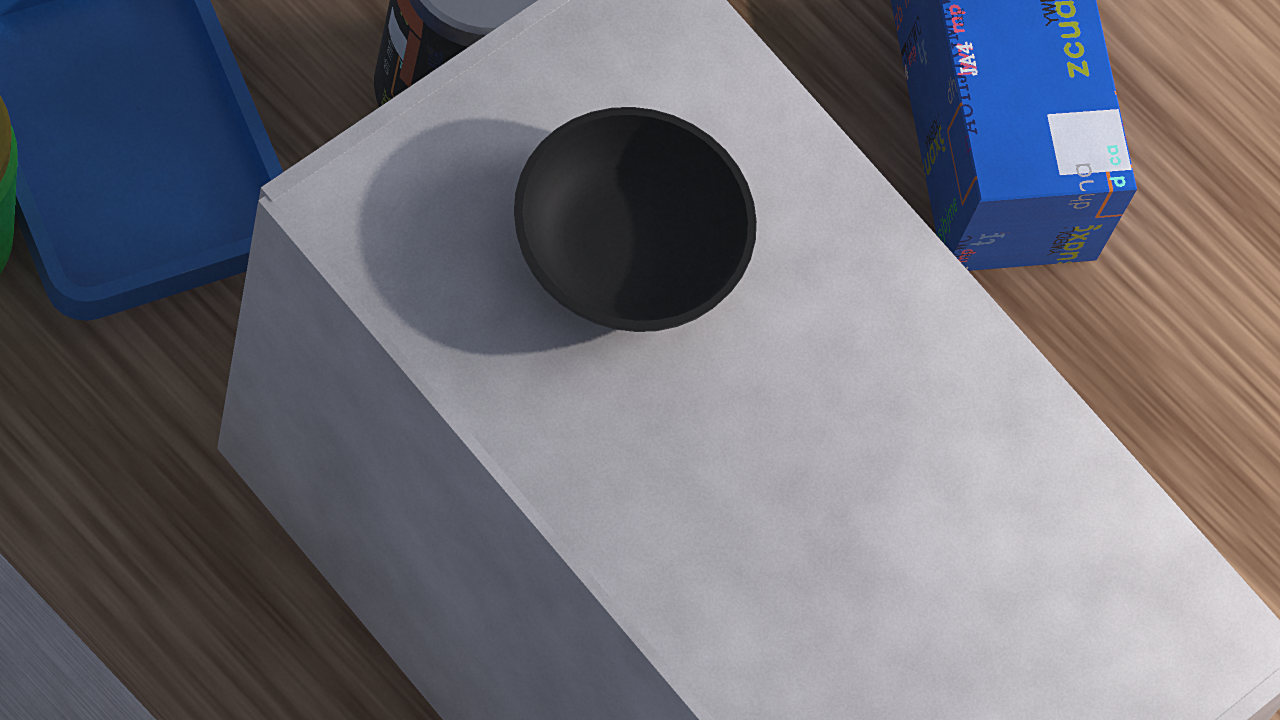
Taking the point at (853, 644) as the closer one, how much farther is the point at (963, 49)?

About 0.27 m

What's the spatial distance between the point at (1102, 427) and the bowl at (634, 219)?

About 0.17 m

the depth at the bowl at (634, 219)?

About 1.53 m

